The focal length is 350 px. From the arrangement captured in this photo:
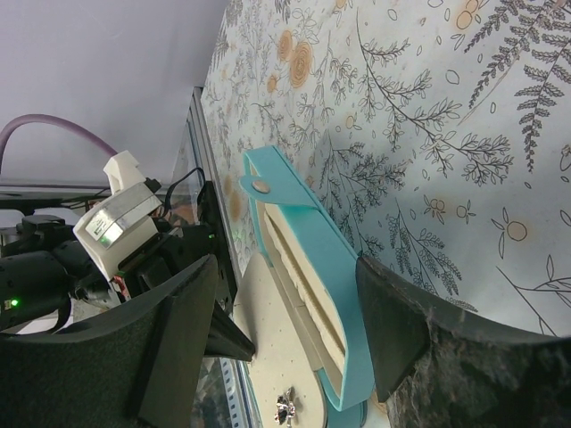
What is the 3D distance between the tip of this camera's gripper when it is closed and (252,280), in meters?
0.172

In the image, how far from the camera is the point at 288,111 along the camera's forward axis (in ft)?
1.071

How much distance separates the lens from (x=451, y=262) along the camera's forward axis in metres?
0.177

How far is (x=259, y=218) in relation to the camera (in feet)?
0.984

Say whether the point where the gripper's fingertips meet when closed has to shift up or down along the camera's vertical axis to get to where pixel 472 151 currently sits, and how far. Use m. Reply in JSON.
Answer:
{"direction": "up", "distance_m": 0.051}

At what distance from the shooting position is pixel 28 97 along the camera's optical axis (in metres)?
0.559

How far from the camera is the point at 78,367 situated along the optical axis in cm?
5.3

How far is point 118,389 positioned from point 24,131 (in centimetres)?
70.3

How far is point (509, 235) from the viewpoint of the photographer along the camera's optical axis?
0.496ft

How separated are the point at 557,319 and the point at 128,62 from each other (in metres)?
0.632

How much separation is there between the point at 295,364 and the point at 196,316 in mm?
147

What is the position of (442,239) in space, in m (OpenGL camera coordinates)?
(0.080, -0.011, -0.181)

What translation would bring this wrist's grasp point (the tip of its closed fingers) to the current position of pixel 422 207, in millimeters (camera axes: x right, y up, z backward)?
(75, 25, -43)

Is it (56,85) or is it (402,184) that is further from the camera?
(56,85)

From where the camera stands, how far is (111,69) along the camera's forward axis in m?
0.561

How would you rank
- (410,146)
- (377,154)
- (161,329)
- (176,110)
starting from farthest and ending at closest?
(176,110) → (377,154) → (410,146) → (161,329)

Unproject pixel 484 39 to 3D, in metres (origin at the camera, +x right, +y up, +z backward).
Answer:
(0.091, 0.083, -0.161)

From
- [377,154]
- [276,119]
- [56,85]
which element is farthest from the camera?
[56,85]

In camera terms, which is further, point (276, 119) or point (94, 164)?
point (94, 164)

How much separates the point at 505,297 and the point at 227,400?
420 millimetres

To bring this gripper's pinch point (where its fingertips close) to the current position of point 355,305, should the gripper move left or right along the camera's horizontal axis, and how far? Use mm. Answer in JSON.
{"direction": "right", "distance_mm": 31}

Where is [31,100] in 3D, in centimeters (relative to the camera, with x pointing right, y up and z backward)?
(-42.0, 19.3, -56.4)

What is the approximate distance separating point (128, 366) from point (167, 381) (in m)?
0.024

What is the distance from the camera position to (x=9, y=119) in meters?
0.578

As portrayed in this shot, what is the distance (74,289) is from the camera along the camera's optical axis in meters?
0.302

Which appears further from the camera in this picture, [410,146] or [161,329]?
[410,146]

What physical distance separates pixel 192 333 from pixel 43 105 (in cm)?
64.1
